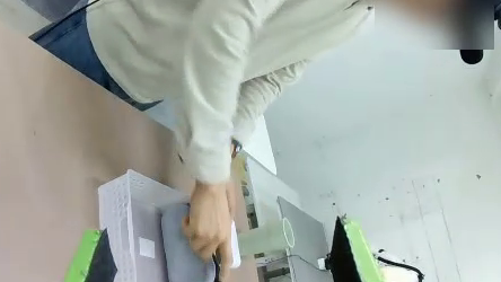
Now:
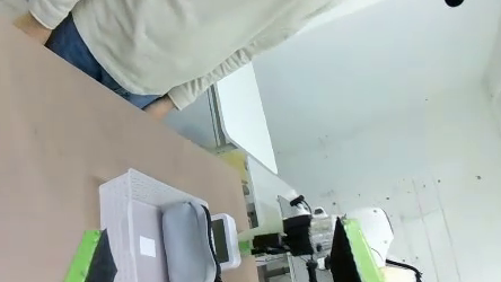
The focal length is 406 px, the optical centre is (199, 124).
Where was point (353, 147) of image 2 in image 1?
[353, 147]
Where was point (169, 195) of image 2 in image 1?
[168, 196]
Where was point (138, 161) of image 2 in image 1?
[137, 163]
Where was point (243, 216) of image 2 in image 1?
[242, 217]
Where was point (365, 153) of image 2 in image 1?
[364, 154]
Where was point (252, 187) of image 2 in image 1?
[251, 188]
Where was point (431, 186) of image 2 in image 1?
[431, 186]
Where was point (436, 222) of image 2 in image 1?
[435, 222]
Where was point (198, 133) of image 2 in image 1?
hidden
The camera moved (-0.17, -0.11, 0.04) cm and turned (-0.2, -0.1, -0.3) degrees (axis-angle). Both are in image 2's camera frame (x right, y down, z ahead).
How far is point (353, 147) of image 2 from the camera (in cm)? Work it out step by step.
Match in image 1: (353, 147)
Lens distortion: too large to triangulate
Estimated depth ≈ 374.1 cm
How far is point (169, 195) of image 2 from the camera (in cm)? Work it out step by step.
Match in image 1: (168, 196)
Lens distortion: small
Without the rotation = (168, 196) rotated by (0.2, 0.1, 0.3) degrees = (168, 194)
Parallax in x = 168 - 169 = -1 px, too small to triangulate
Estimated depth ≈ 79.5 cm
